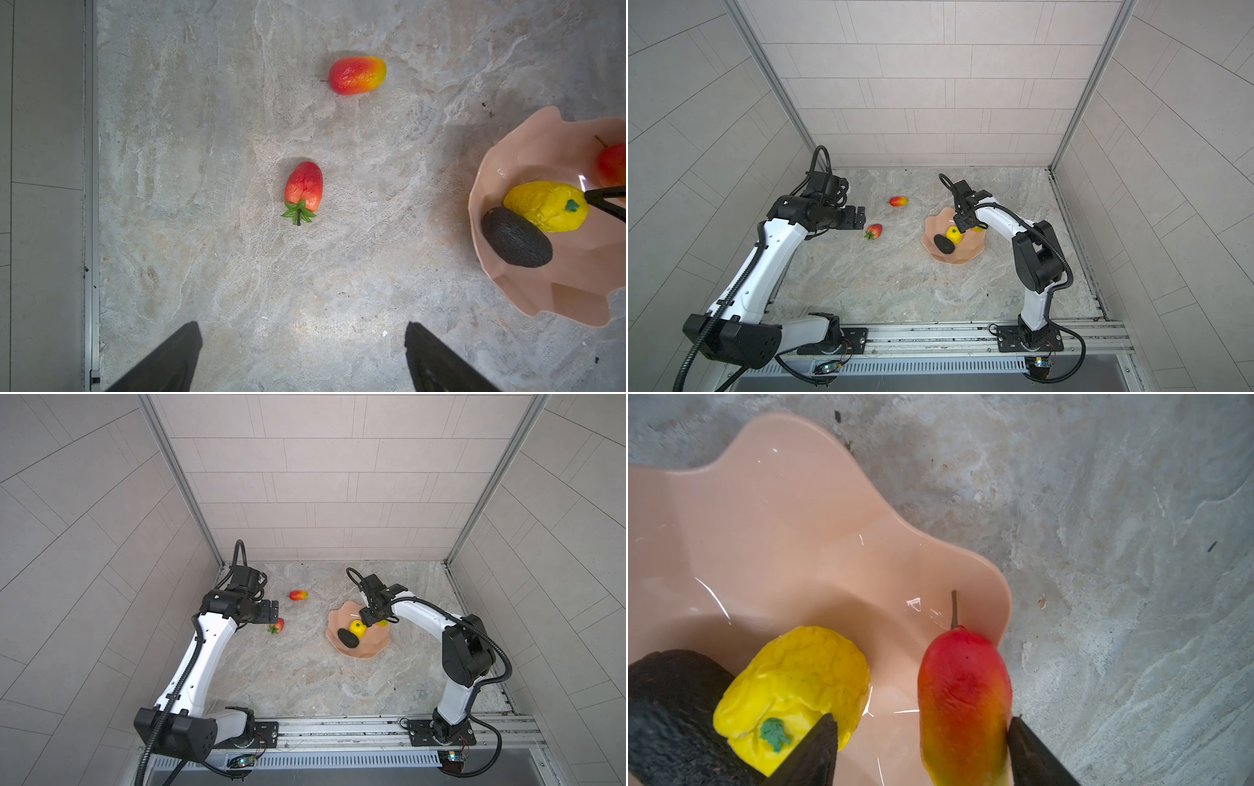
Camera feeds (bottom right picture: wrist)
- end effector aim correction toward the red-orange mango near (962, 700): 0.013 m to the right, 0.015 m up
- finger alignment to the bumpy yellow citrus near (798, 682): 0.062 m to the left, 0.009 m up
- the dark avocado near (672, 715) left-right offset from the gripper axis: 0.123 m to the left
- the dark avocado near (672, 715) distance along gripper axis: 0.010 m
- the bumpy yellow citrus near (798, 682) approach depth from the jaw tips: 0.015 m
